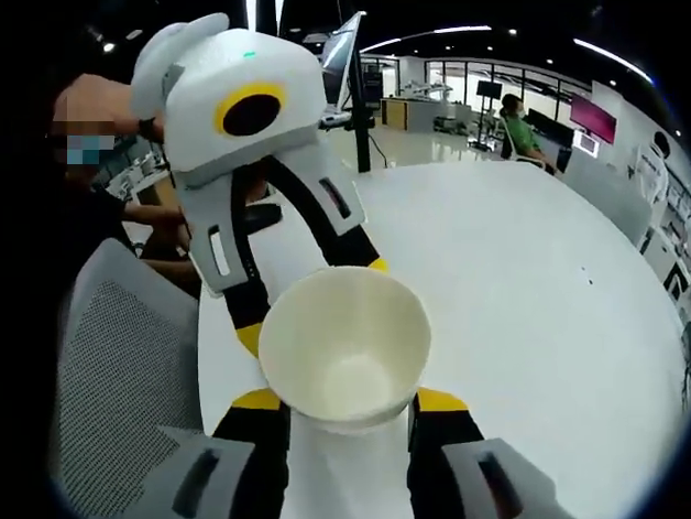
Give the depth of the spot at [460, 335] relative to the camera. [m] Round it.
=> Roughly 0.22 m.
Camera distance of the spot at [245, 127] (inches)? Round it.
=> Roughly 3 in.
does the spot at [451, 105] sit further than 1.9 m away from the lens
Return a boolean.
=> True
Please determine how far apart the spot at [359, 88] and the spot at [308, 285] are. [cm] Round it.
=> Roughly 58 cm.
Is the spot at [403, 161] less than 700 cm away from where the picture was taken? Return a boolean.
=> True
